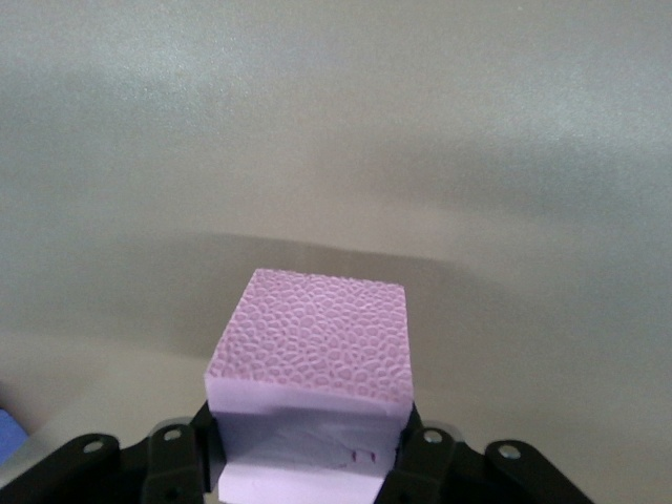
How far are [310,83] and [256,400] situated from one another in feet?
0.488

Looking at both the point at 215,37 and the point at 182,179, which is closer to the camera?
the point at 215,37

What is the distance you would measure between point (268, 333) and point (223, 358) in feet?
0.054

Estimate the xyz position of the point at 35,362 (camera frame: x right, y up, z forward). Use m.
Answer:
(-0.192, -0.067, 0.255)

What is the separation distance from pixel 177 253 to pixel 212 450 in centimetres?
13.0

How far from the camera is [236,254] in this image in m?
0.226

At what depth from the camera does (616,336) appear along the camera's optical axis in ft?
0.762

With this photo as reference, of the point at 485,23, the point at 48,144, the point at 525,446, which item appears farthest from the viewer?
the point at 48,144

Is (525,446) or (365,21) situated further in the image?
(365,21)

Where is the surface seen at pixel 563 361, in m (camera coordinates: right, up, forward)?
(0.132, -0.062, 0.239)

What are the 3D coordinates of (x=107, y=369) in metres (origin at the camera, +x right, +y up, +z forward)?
(-0.146, -0.071, 0.254)

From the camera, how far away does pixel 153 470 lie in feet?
0.306

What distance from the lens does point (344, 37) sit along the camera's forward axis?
19.0 cm

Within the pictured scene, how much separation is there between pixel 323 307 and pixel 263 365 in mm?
34

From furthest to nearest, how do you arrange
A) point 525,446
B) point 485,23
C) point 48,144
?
point 48,144 > point 485,23 > point 525,446

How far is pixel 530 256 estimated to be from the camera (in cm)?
21.9

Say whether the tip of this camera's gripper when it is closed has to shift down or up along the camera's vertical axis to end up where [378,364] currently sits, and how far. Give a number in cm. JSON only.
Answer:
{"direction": "up", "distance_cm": 2.9}

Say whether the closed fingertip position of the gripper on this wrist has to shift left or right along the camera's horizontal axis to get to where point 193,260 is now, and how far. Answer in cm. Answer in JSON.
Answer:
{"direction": "left", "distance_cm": 7.1}

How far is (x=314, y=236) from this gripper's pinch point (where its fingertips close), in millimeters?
92

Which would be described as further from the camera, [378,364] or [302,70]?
[302,70]

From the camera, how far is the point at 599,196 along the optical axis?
208 millimetres

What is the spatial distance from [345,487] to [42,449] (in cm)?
25.7

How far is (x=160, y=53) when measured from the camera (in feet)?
0.640

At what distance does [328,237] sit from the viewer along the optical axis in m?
0.221

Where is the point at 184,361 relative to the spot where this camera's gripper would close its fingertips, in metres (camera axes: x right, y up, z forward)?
(-0.085, -0.003, 0.085)

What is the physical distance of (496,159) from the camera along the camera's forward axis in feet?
0.670

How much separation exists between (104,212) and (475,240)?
0.663 ft
